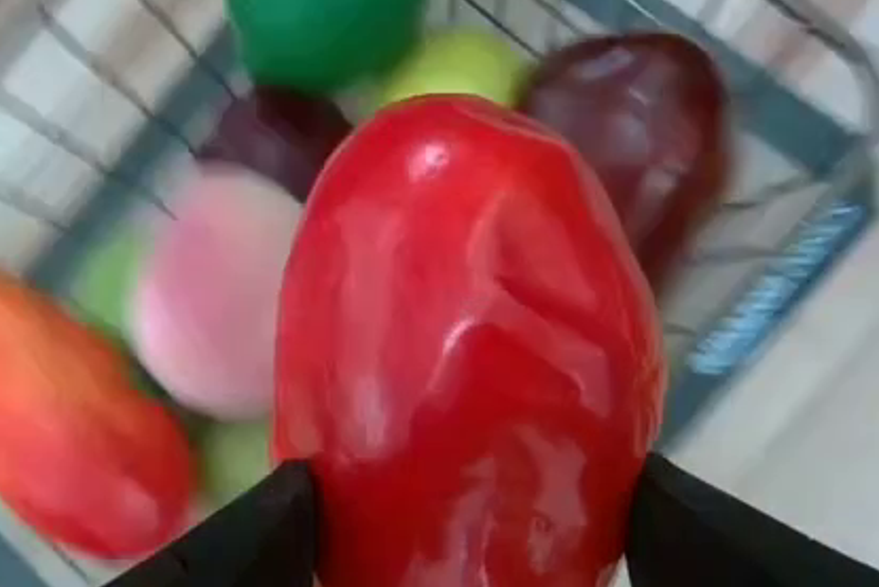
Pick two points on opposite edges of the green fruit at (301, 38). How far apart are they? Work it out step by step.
Real size ≈ 6.2 cm
Edges: (240, 38), (414, 38)
Apparent size = 414 - 240 = 174 px
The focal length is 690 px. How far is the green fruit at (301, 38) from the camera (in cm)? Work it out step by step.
Distance from the camera = focal length * real size / apparent size = 690 * 6.2 / 174 = 24.6 cm
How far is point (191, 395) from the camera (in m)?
0.220
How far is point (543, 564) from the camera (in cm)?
9.2
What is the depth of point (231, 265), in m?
0.216
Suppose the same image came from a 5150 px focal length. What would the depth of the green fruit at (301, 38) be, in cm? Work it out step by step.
Distance from the camera = focal length * real size / apparent size = 5150 * 6.2 / 174 = 183.5 cm
